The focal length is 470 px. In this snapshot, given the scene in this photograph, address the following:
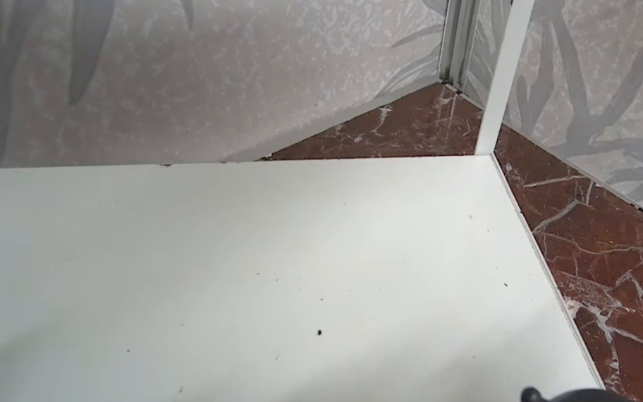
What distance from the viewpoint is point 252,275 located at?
0.213m

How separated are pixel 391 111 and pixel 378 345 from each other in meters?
0.452

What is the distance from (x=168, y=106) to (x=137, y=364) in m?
0.353

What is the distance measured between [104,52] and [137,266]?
283 millimetres

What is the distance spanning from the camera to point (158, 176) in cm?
26.0

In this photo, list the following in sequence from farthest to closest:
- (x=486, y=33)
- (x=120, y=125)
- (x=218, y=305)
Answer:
(x=486, y=33)
(x=120, y=125)
(x=218, y=305)

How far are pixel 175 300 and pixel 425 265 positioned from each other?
10.6 centimetres

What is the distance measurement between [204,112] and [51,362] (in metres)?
0.365

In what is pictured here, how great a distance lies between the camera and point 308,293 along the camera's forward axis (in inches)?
8.05

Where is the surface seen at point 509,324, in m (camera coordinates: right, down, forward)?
(0.080, 0.049, 0.188)

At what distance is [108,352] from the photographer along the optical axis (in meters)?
0.190

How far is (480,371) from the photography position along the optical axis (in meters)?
0.174

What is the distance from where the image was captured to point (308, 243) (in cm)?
22.4

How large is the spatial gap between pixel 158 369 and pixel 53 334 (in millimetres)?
43

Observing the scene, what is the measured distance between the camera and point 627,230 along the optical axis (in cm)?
44.4

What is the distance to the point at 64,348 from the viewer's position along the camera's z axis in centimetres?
19.3

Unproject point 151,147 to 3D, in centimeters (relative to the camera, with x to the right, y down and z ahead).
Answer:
(-15.9, -4.7, 51.2)

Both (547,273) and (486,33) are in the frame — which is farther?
(486,33)

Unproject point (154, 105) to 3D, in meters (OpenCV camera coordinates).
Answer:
(-0.151, -0.083, 0.493)

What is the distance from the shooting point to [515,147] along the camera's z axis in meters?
0.548

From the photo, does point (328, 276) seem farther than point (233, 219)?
No

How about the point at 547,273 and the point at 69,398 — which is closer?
the point at 69,398

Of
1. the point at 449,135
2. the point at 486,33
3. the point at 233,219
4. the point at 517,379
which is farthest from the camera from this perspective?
the point at 486,33
